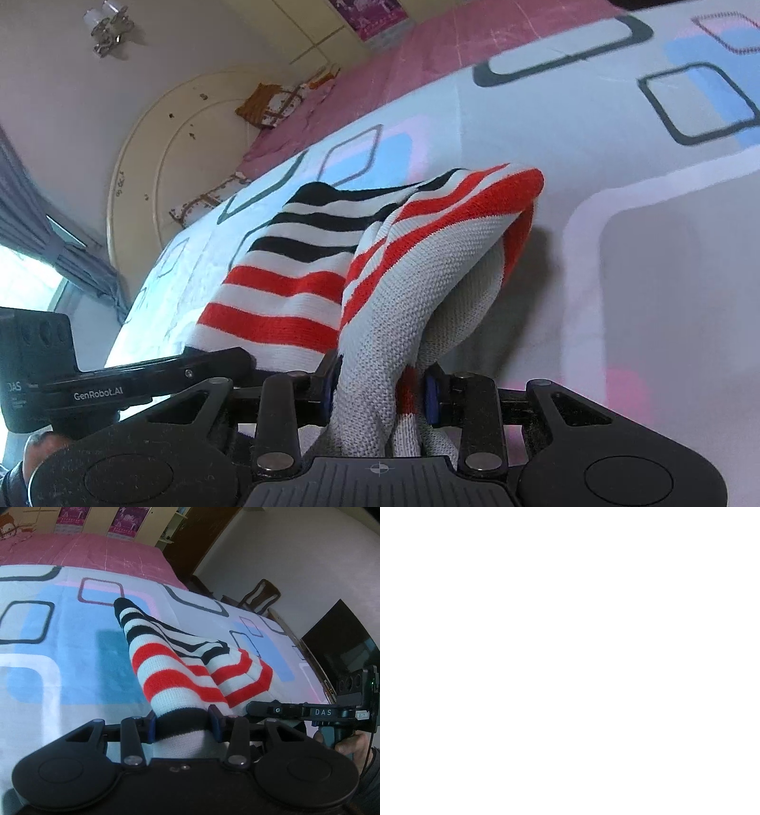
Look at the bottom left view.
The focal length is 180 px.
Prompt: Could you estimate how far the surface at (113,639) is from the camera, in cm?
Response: 27.5 centimeters.

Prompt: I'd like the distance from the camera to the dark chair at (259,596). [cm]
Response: 224.2 centimeters.

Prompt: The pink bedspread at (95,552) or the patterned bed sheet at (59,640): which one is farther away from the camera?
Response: The pink bedspread.

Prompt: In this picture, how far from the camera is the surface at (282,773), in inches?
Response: 1.9 inches.

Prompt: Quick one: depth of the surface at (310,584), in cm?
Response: 163.3 centimeters.

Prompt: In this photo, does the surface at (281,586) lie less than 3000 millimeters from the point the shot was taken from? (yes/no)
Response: Yes.

